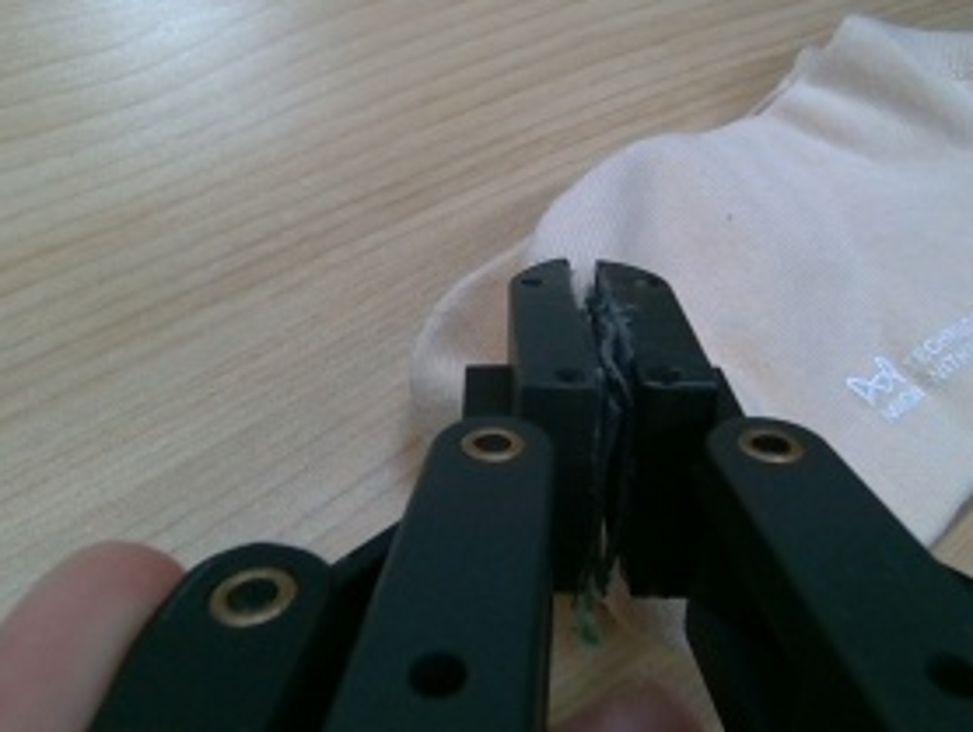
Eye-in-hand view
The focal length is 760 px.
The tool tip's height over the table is 2.7 cm.
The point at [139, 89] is 0.0 cm above the table.
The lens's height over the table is 12.4 cm.
